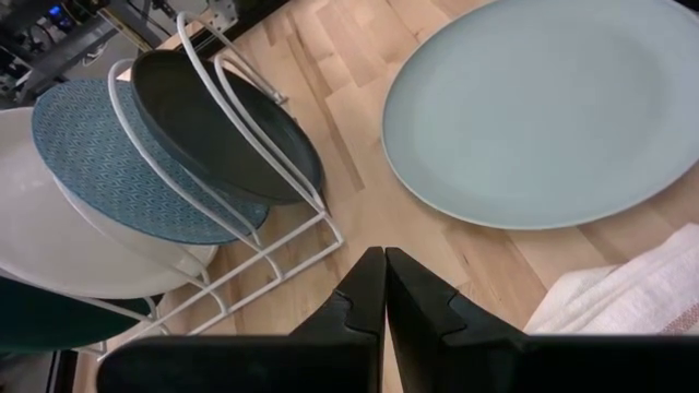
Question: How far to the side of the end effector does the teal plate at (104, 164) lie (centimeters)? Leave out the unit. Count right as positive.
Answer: -21.5

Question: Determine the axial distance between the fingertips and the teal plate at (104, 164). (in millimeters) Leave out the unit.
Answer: 184

